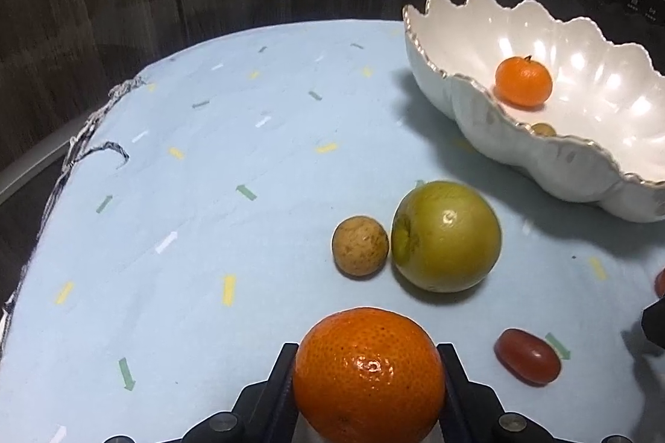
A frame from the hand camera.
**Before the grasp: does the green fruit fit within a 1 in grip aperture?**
No.

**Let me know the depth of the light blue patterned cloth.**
Around 6.6 in.

